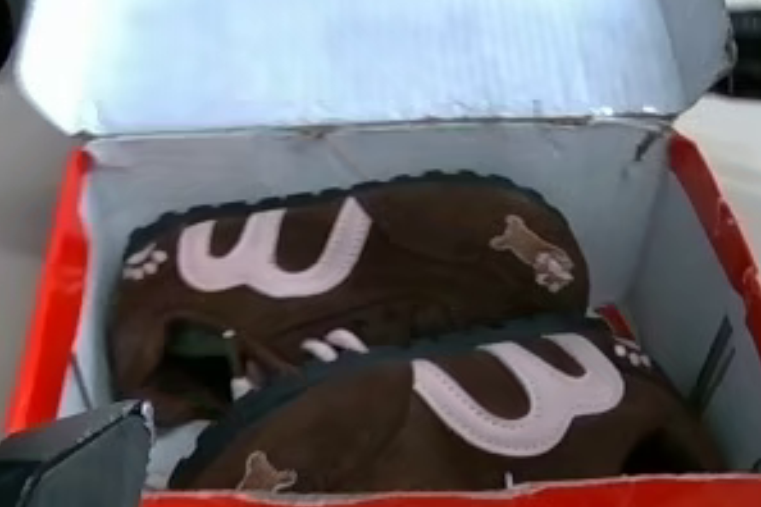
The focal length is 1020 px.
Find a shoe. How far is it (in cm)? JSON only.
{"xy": [400, 259], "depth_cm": 32.0}
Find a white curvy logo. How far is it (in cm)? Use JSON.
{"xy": [559, 398], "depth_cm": 29.0}
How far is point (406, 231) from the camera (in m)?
0.323
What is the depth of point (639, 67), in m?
0.341
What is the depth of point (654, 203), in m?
0.355
